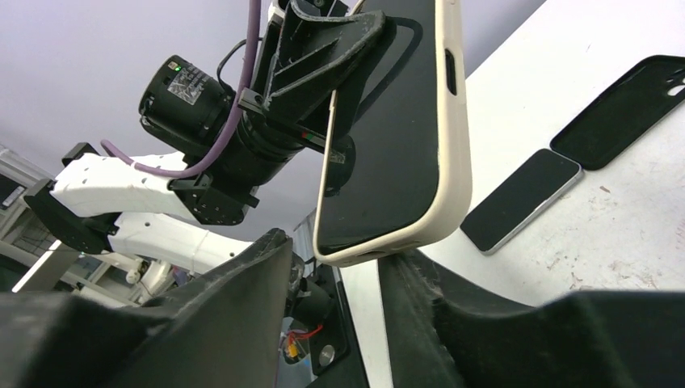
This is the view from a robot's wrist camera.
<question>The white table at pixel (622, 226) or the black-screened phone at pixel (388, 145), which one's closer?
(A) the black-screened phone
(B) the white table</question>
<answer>A</answer>
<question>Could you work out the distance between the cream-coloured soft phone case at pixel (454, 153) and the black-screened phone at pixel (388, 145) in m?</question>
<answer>0.03 m</answer>
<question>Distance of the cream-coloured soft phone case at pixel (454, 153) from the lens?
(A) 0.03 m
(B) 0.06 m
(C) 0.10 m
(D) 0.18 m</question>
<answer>C</answer>
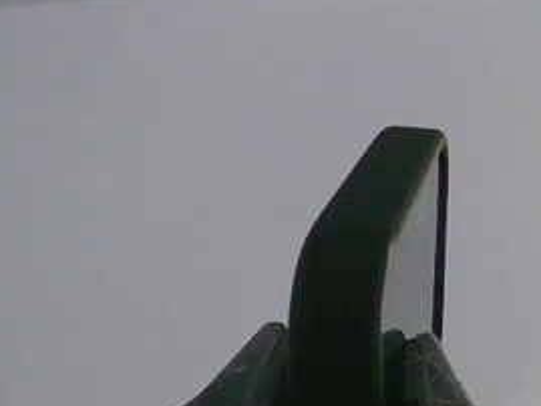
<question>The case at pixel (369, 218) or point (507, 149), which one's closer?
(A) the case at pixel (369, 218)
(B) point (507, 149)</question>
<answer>A</answer>
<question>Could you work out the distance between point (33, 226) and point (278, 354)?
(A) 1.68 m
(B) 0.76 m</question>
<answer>B</answer>
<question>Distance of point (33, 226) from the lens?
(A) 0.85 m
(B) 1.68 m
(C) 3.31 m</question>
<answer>A</answer>
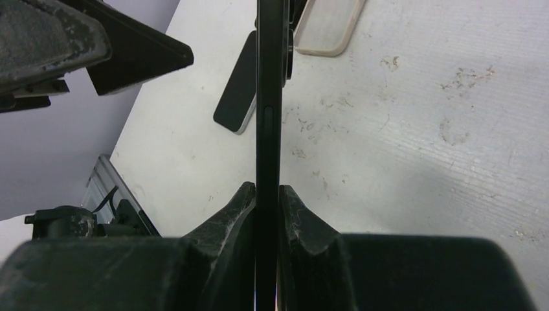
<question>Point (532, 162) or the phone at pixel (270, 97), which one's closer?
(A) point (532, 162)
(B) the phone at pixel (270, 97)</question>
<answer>B</answer>
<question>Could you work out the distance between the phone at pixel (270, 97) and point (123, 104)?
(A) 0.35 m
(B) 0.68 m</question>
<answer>B</answer>
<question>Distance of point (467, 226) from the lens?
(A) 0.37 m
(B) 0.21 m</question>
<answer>B</answer>
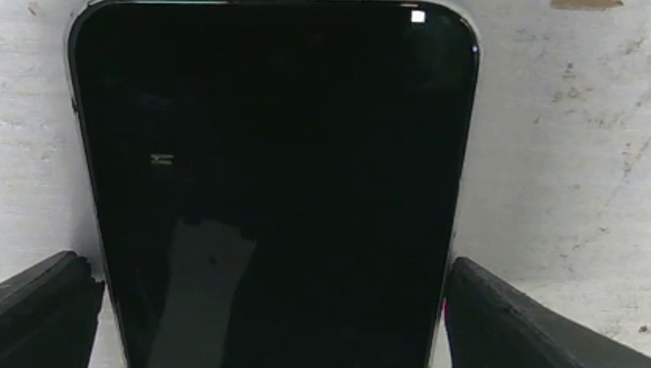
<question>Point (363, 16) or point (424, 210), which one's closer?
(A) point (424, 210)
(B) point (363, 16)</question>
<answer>B</answer>
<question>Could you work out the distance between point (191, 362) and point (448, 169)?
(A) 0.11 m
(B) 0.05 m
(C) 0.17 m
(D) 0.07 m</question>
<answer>D</answer>
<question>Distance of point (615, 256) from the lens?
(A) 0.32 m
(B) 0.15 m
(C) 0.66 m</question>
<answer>B</answer>
